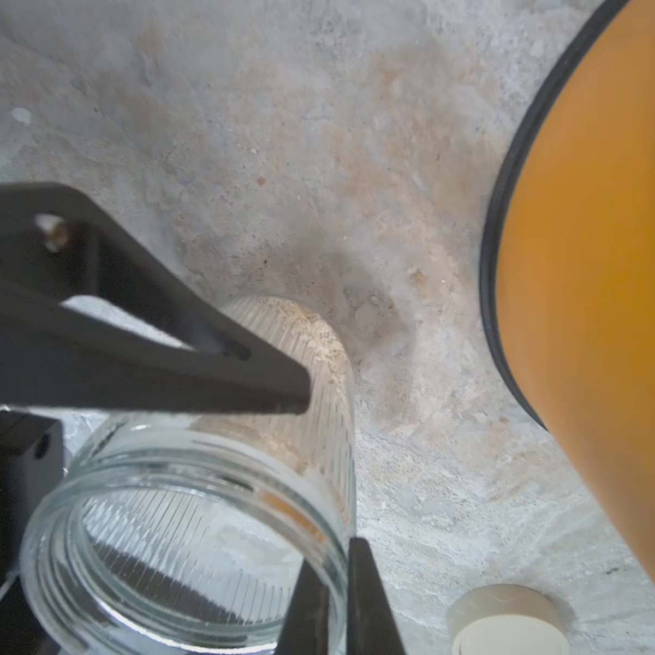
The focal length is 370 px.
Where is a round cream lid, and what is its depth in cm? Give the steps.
Pixel: (503, 619)
Edges: (447, 619), (559, 619)
Size in the image = 559 − 447 = 112 px
True size ≈ 7.7 cm
Distance from the camera = focal length × true size / size in the image = 370 × 7.7 / 112 = 25.4 cm
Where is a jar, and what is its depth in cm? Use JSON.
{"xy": [172, 565], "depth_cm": 12.3}
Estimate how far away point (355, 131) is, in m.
0.17
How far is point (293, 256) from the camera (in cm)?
19.2
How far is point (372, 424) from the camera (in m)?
0.23
